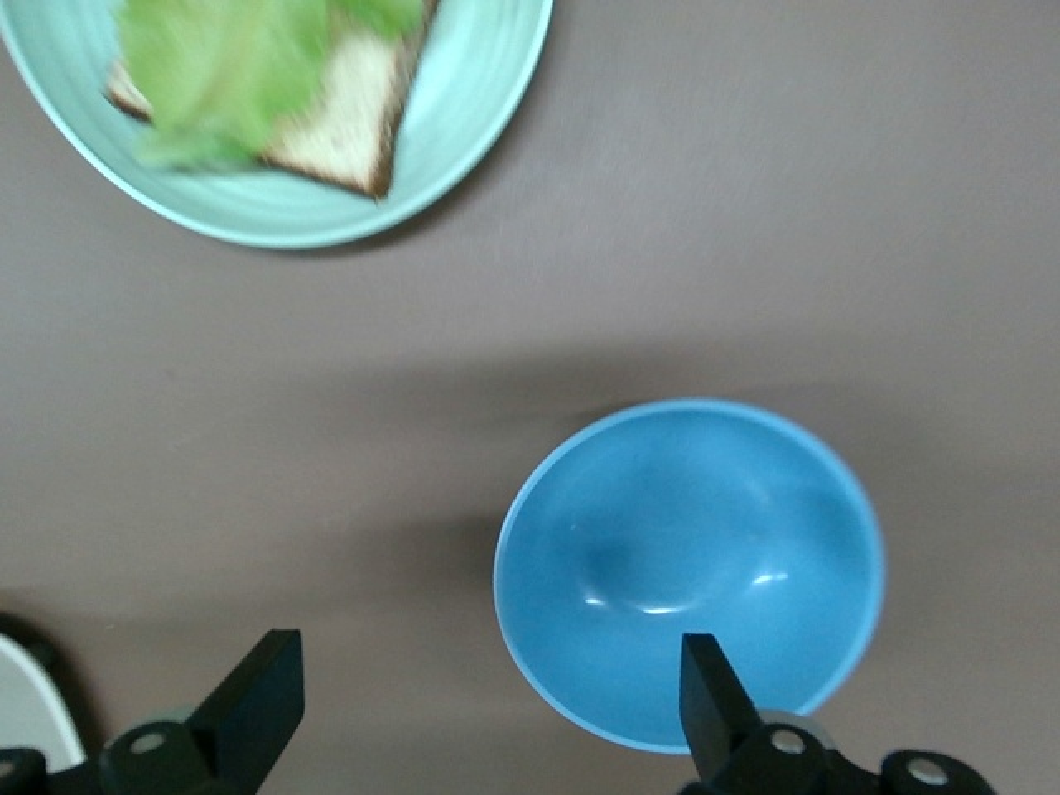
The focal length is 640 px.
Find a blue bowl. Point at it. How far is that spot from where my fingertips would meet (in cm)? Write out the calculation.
Where the fingertips would meet: at (494, 647), depth ≈ 16.4 cm
Blue bowl: at (679, 517), depth ≈ 26.1 cm
Ahead = object depth − fingertip depth = 26.1 − 16.4 = 9.7 cm
Right of the fingertips ≈ 6.9 cm
Down from the fingertips ≈ -1.6 cm
Distance = √(ahead² + right² + down²) = √(9.7² + 6.9² + (-1.6)²) = 12.0 cm
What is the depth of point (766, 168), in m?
0.245
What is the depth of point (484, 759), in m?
0.304
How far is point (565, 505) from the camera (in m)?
0.247
